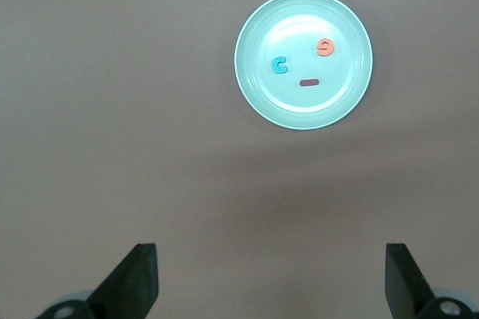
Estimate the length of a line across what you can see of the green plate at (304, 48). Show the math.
Actual span: about 19.6 cm
Edges: (235, 61), (372, 61)
Span in the image = 372 - 235 = 137 px
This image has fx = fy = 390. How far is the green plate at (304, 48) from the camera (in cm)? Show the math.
Depth = focal length * actual span / span in the image = 390 * 19.6 / 137 = 55.8 cm
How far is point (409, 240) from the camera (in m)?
0.61
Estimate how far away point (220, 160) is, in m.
0.60
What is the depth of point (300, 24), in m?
0.57
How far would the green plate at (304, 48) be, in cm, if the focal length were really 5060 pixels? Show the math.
Depth = focal length * actual span / span in the image = 5060 * 19.6 / 137 = 723.9 cm
